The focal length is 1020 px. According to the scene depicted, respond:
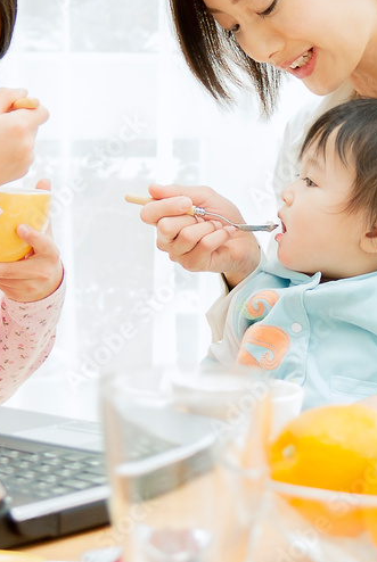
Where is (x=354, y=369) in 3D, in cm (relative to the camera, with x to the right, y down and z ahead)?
(24, 12, 147)

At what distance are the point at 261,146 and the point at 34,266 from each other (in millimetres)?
1079

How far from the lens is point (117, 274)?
2.35 meters

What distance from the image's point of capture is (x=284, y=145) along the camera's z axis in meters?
1.89

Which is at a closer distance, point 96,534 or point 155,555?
point 155,555

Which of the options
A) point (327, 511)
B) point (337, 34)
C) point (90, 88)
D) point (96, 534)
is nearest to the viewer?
point (327, 511)

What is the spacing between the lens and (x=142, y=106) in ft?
7.53

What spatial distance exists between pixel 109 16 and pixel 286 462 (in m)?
1.78

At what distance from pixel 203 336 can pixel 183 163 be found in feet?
1.39

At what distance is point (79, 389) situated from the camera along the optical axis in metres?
2.38

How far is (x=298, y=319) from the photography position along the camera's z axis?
1.53 metres

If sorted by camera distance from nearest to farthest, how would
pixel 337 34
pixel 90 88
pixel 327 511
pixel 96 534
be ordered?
pixel 327 511 → pixel 96 534 → pixel 337 34 → pixel 90 88

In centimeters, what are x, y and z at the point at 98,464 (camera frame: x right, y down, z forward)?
(-7, 14, 80)

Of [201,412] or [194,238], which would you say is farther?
[194,238]

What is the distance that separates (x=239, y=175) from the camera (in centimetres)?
240

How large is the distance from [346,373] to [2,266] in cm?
51

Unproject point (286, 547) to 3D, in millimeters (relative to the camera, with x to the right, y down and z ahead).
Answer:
(62, 169, 671)

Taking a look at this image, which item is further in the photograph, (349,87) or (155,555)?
(349,87)

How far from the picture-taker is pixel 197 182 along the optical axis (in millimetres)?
2376

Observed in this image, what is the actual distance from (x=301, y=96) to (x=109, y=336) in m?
0.75

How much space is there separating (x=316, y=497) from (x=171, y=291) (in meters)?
1.86

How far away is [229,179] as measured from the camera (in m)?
2.40

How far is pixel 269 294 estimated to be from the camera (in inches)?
61.7
